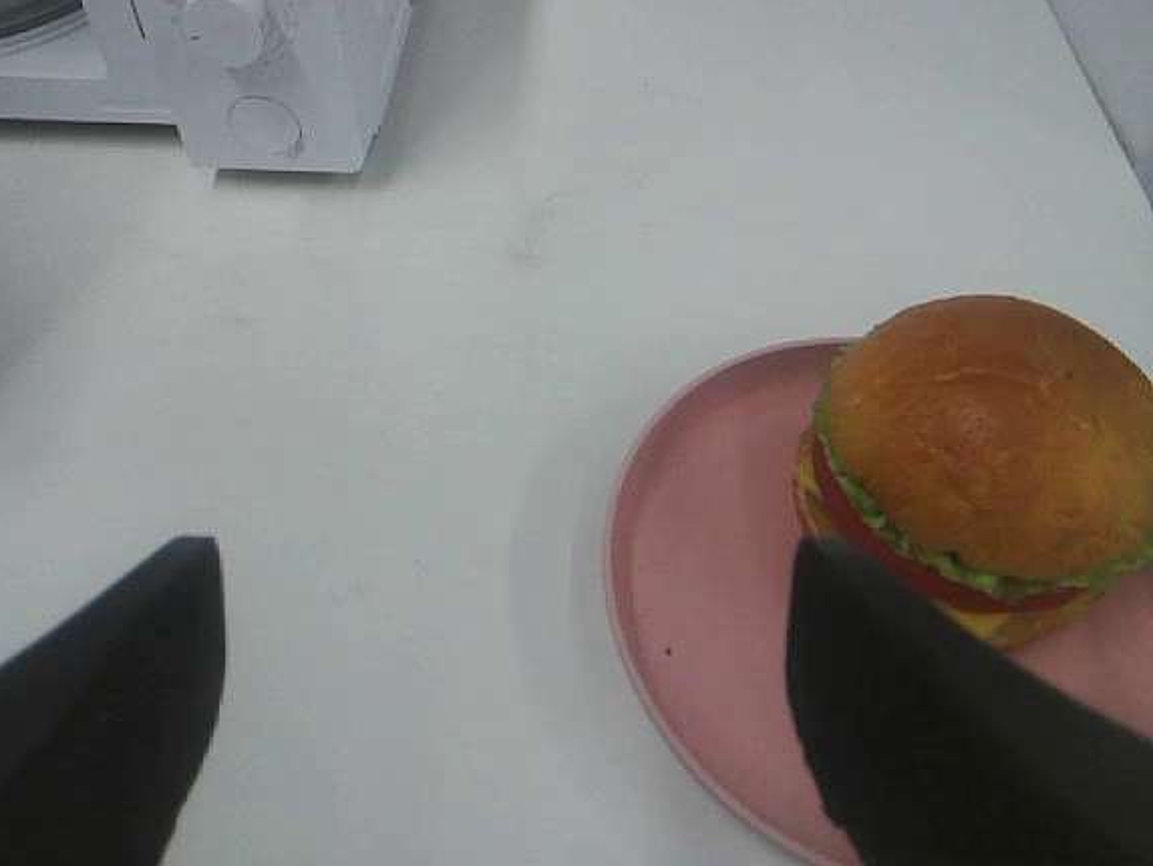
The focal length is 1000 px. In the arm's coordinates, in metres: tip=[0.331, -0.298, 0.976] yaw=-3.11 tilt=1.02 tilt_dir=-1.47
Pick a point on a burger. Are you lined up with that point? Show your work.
Burger: at (978, 468)
Spot straight below the gripper: below the image
Error right in the image ~ 0.130 m
Error up in the image ~ 0.107 m
Image right, in the arm's axes = (cos(yaw), sin(yaw)) = (cos(-3.11), sin(-3.11)) = (-1.000, -0.032)
Image up, in the arm's axes = (-sin(yaw), cos(yaw)) = (0.032, -1.000)
Move = error right * image right + error up * image up = 0.130 * (-1.000, -0.032) + 0.107 * (0.032, -1.000) = (-0.127, -0.111) m
Goal = tip + move = (0.331, -0.298) + (-0.127, -0.111) = (0.204, -0.409) m
Length of the move = sqrt((-0.127)**2 + (-0.111)**2) = 0.169 m
Lined up (within 0.02 m)? 0.169 >= 0.02, so no
